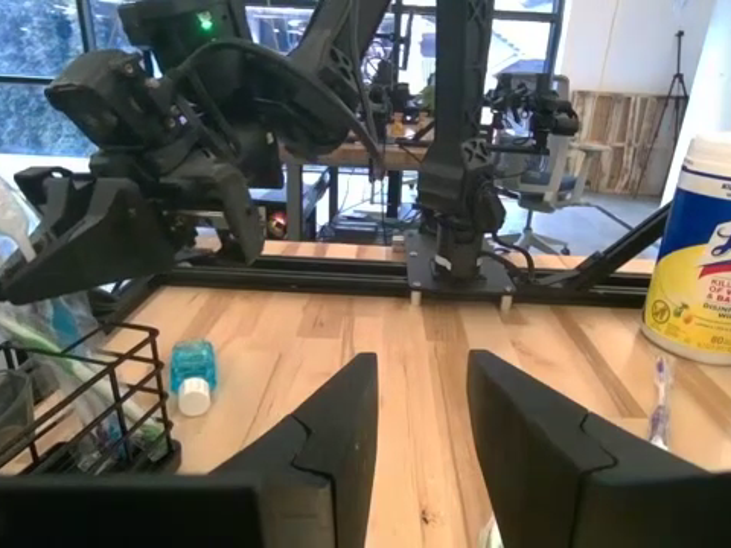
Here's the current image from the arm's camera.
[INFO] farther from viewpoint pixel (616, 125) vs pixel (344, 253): pixel (616, 125)
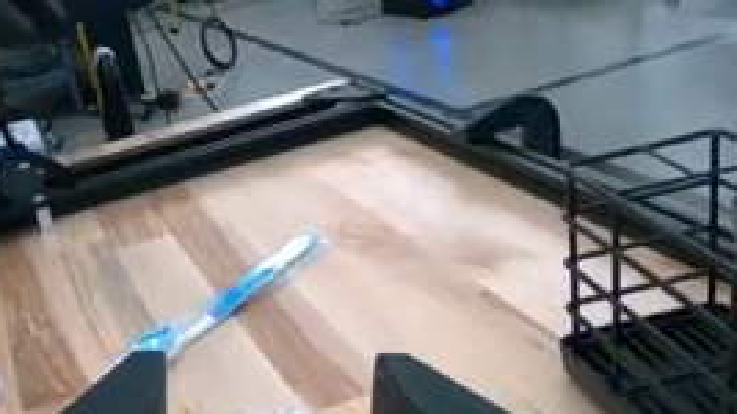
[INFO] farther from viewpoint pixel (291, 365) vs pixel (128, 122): pixel (128, 122)
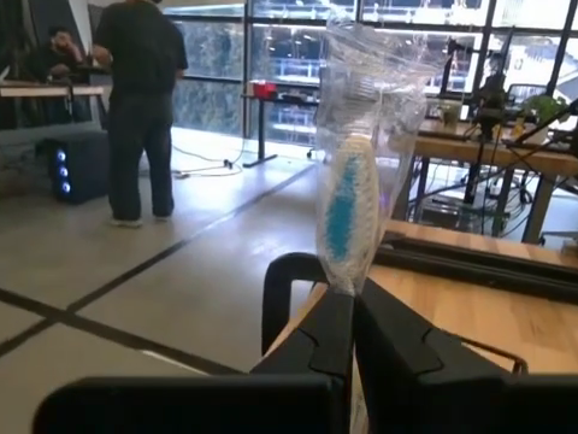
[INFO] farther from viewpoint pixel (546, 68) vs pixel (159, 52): pixel (546, 68)
